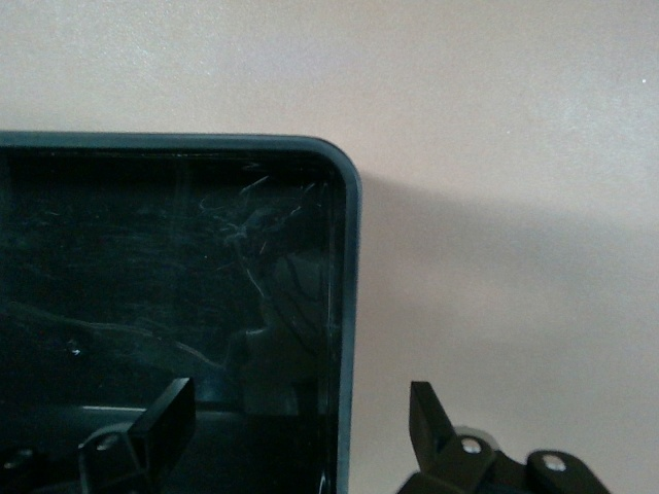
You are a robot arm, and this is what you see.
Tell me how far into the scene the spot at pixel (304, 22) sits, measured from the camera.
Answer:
approx. 18.4 centimetres
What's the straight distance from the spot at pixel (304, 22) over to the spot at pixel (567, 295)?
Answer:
approx. 19.6 centimetres
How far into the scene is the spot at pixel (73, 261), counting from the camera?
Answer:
approx. 19.5 centimetres
